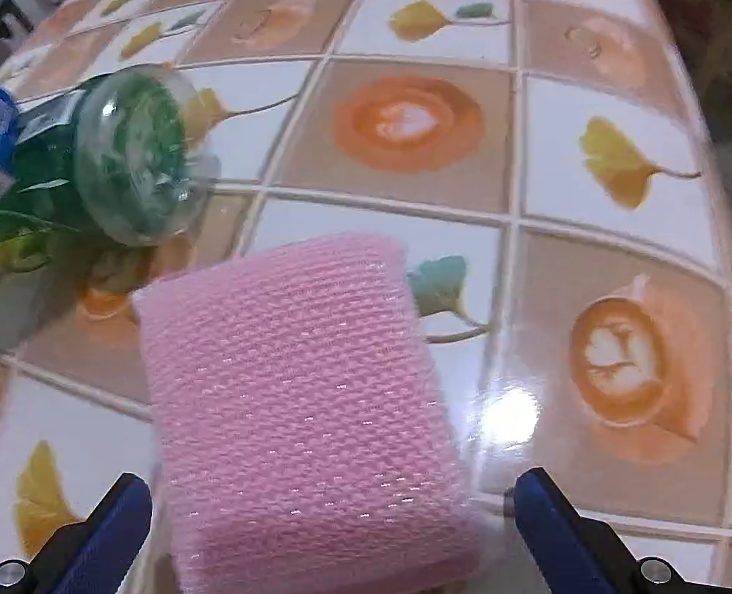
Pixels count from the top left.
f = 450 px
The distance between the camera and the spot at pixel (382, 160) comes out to 198 mm.
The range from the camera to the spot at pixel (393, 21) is 255 mm.
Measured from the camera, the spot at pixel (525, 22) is 248 mm away.
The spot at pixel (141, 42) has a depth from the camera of 286 mm.
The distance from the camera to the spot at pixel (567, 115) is 204 mm.
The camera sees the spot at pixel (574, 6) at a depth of 259 mm.
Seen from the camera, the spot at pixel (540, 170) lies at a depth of 189 mm.
